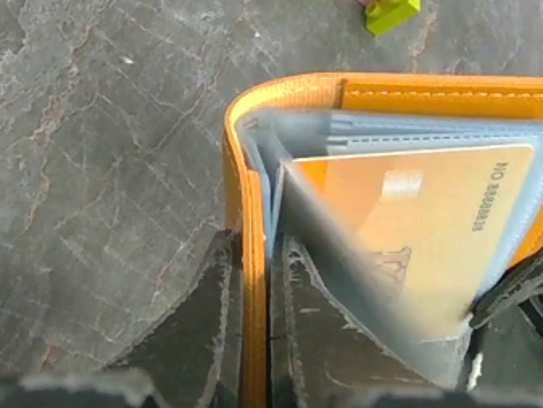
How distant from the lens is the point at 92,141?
254 millimetres

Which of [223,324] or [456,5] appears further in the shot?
[456,5]

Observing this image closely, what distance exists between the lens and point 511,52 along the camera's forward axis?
20.30 inches

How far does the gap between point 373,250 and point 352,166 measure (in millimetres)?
29

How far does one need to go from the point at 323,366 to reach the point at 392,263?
97 millimetres

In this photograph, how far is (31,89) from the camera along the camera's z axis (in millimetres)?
243

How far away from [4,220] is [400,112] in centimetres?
14.0

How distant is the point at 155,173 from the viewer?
26.8 cm

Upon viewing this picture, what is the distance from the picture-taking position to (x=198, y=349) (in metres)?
0.09

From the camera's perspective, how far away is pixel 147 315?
249 mm

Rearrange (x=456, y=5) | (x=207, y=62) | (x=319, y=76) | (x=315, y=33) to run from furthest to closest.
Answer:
(x=456, y=5) → (x=315, y=33) → (x=207, y=62) → (x=319, y=76)

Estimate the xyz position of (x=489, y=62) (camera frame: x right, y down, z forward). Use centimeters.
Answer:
(15.3, -10.0, 48.6)

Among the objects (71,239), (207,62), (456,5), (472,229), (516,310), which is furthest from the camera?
(456,5)

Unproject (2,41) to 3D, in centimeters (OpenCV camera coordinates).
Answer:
(-9.4, -5.7, 24.0)

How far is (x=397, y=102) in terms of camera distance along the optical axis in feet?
0.46

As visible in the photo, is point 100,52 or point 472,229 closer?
point 472,229

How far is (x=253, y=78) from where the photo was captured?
12.58 inches

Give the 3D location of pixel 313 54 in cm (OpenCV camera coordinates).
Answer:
(2.1, -7.7, 35.5)

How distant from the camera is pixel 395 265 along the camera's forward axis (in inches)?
6.87

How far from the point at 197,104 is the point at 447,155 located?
6.41 inches

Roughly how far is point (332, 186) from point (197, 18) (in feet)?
0.60

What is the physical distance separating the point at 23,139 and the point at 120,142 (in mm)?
38

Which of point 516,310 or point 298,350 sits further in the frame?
point 516,310
